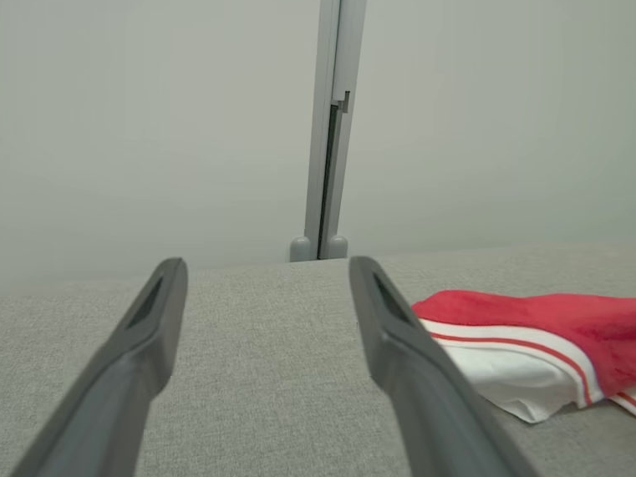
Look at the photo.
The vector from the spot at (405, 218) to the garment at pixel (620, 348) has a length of 0.582m.
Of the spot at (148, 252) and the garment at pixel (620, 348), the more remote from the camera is the spot at (148, 252).
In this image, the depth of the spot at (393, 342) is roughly 0.081m.
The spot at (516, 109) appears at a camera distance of 0.780m.
